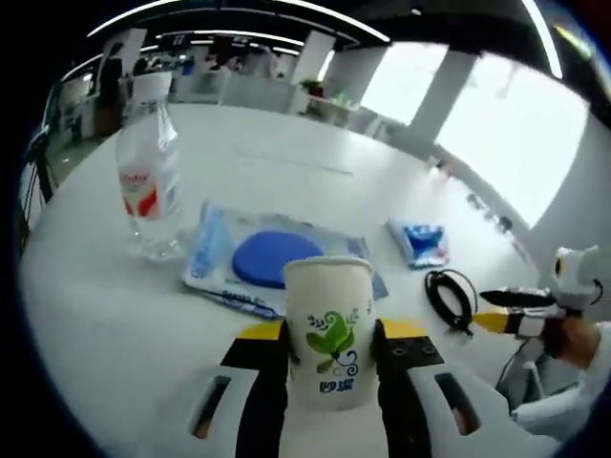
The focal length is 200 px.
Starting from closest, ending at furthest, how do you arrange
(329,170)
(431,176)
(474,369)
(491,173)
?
(474,369) → (329,170) → (431,176) → (491,173)

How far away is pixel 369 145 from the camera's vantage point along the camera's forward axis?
900 mm

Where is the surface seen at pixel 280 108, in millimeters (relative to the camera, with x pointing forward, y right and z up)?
(1065, -280, 789)

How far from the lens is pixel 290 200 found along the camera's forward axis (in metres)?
0.33

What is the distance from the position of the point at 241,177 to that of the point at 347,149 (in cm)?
47.2

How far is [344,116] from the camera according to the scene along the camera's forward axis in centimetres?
272.9

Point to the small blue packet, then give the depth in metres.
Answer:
[418,240], 0.333 metres

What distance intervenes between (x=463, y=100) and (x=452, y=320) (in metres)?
2.91

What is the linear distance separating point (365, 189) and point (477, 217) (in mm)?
766

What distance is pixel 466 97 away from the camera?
5.552 feet

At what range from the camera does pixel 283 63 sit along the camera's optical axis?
362.9 cm

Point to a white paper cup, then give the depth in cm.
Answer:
[327, 295], 9.0 cm

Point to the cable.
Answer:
[449,295]

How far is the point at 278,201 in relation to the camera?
0.31m

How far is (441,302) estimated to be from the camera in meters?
0.25

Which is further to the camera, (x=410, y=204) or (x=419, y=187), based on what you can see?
(x=419, y=187)

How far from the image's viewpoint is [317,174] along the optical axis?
0.43 metres

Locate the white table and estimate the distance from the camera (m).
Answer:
(315, 157), 0.506 m

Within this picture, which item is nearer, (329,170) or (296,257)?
(296,257)

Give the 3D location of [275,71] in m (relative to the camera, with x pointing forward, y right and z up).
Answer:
(1.857, -0.619, 2.039)

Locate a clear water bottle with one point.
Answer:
(148, 181)

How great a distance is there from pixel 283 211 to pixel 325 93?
3.53 m
